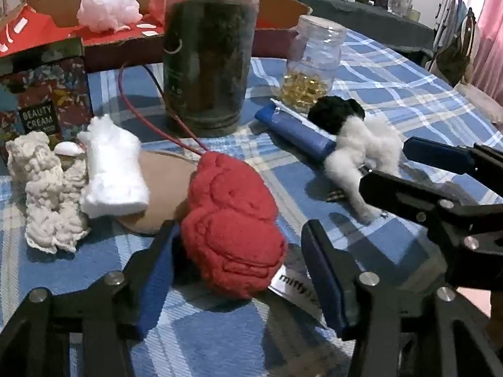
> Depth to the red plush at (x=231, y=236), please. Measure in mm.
95 mm.
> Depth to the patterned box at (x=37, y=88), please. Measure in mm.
114 mm.
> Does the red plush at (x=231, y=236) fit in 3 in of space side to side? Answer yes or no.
Yes.
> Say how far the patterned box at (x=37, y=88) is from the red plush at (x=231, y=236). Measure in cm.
12.5 cm.
